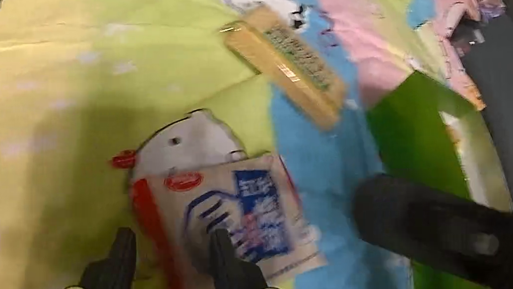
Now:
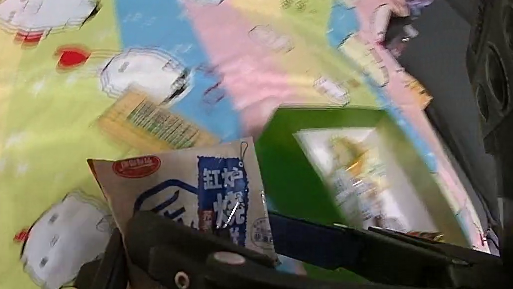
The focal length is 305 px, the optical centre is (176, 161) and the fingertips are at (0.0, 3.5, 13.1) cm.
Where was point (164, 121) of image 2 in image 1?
[302, 50]
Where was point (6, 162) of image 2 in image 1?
[100, 54]
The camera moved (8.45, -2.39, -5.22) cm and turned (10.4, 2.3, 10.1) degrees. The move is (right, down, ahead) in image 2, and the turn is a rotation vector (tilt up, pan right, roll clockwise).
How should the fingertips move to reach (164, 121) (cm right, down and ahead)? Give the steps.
Same point in image 1: (302, 50)
Lens distortion: too large to triangulate
Estimated depth ≈ 27.8 cm
Right of the camera = (x - centre x) × depth / focal length = (164 - 176) × 27.8 / 305 = -1.1 cm
Down from the camera = (y - centre y) × depth / focal length = (121 - 161) × 27.8 / 305 = -3.6 cm
Offset = (right, down, depth) - fingertips = (-1.1, -3.6, 27.8) - (0.0, 3.5, 13.1) = (-1.1, -7.1, 14.7) cm
Between the fingers? no
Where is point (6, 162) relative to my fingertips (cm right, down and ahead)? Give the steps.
Same point in image 1: (100, 54)
Lens distortion: too large to triangulate
Estimated depth ≈ 23.3 cm
Right of the camera ≈ -14.6 cm
Down from the camera ≈ 0.1 cm
Offset = (right, down, depth) - fingertips = (-14.6, 0.1, 23.3) - (0.0, 3.5, 13.1) = (-14.6, -3.4, 10.2) cm
Between the fingers? no
